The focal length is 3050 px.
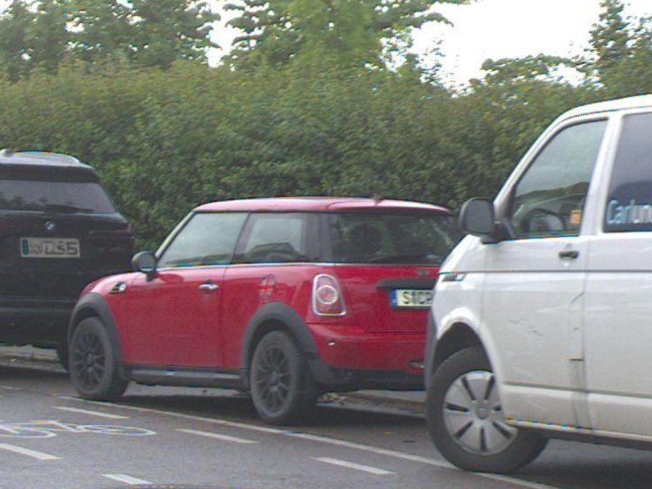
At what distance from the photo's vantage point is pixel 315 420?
1874 cm

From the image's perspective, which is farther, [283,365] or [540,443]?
[283,365]

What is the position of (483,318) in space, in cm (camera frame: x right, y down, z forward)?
(81, 38, 1583)

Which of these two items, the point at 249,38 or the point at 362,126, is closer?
the point at 362,126

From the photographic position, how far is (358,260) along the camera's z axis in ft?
61.6

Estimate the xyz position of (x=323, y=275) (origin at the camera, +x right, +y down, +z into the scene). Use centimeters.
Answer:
(-2, 20, 1914)

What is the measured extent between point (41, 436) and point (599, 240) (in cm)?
492

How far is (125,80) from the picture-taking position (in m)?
35.8

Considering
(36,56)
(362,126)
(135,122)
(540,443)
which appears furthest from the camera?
(36,56)

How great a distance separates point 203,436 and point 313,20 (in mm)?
11976

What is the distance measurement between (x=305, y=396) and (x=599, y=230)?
4408 millimetres

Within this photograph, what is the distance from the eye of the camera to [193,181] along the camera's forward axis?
28.1 m

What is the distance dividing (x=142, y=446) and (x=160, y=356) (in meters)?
2.51

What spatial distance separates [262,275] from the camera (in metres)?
19.5

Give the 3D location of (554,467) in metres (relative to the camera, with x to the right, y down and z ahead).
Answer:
(1.17, 1.13, 15.67)

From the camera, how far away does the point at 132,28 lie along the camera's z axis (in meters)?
37.0

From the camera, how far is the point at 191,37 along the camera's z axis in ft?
117

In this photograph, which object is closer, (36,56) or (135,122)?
(135,122)

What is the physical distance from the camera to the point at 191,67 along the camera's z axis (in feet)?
116

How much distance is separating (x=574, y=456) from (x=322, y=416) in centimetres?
361

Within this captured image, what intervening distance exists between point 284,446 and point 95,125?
11859 mm

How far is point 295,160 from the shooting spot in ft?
86.6

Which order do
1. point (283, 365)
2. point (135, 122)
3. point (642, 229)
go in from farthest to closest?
point (135, 122), point (283, 365), point (642, 229)
